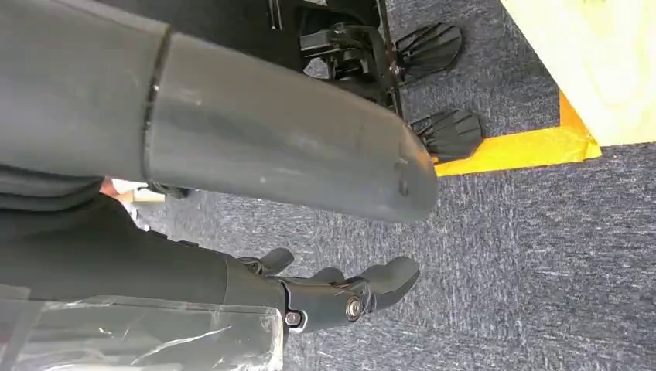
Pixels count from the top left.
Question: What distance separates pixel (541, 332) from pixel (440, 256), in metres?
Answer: 0.23

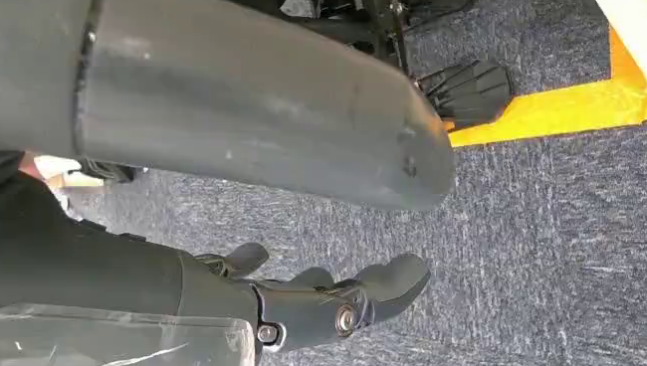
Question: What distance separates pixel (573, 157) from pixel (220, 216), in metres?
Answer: 0.84

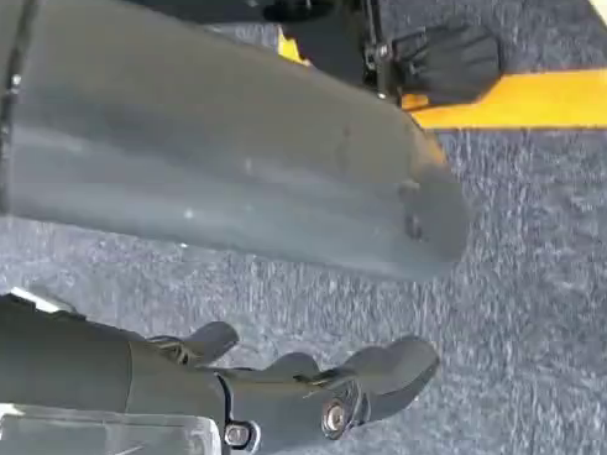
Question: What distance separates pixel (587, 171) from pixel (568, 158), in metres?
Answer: 0.03

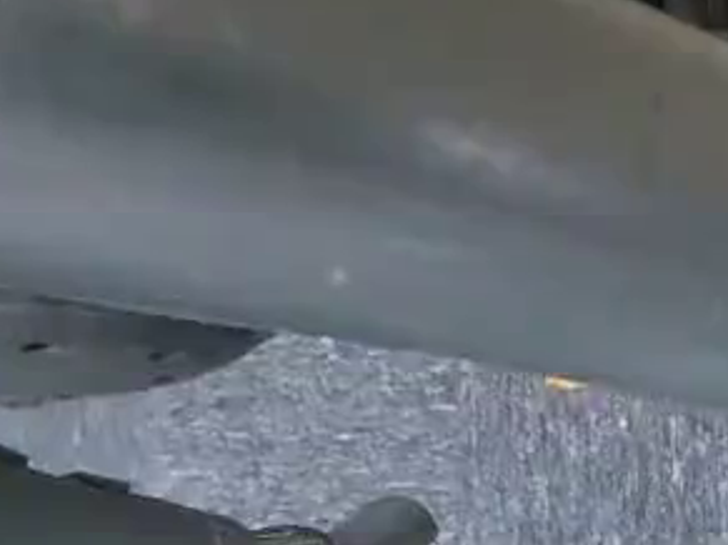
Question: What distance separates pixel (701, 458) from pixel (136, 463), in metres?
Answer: 0.78

